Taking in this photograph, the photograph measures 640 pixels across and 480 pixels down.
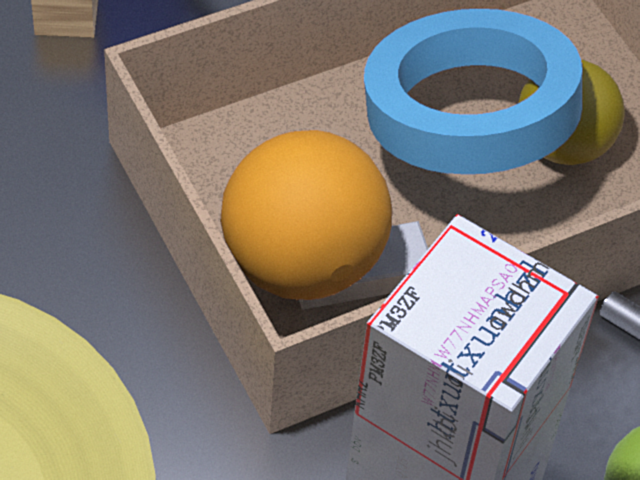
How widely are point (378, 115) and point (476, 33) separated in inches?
3.26

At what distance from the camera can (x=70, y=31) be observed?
1.080m

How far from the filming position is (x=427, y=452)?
0.788 m

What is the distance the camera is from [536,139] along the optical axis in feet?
3.113

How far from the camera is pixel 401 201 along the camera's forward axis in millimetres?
1025

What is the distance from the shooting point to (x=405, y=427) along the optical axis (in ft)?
2.574

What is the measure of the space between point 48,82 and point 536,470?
0.375 m

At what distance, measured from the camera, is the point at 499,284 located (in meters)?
0.760

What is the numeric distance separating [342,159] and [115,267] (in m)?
0.151

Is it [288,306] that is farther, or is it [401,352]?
[288,306]

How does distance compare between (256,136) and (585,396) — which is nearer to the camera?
(585,396)

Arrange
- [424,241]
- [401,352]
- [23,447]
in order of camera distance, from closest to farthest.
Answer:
[401,352], [23,447], [424,241]

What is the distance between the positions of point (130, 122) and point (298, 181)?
0.123 metres

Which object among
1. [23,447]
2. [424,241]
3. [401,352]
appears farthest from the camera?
[424,241]

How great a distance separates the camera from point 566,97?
3.133 ft

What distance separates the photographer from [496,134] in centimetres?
93.8

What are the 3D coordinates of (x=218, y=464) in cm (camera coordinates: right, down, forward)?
(-4.9, 10.8, 93.0)

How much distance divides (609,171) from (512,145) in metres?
0.118

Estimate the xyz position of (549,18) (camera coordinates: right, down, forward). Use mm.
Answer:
(132, -127, 1108)

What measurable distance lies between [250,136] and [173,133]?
0.042 meters

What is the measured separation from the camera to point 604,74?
1017 mm

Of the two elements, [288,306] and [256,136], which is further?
[256,136]

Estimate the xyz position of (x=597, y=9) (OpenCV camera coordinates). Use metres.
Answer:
(0.161, -0.133, 1.114)
